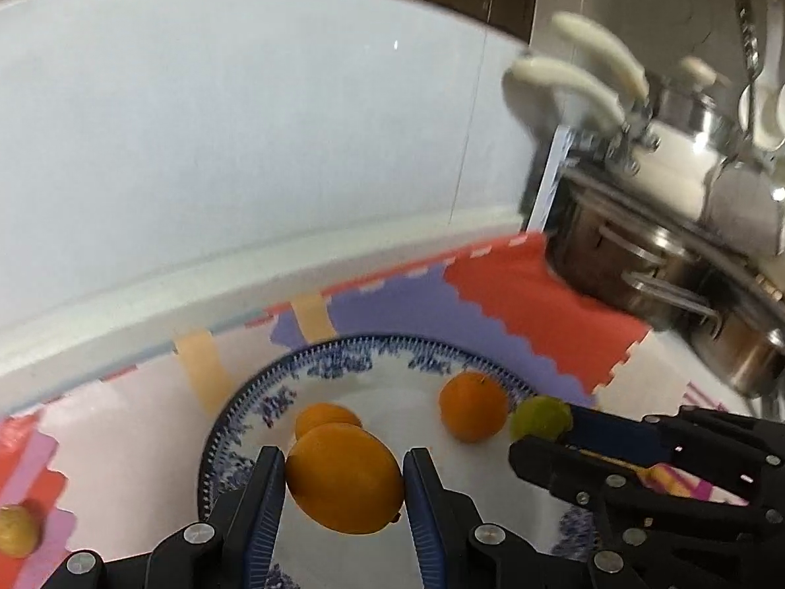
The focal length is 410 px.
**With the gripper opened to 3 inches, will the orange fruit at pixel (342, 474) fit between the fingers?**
Yes

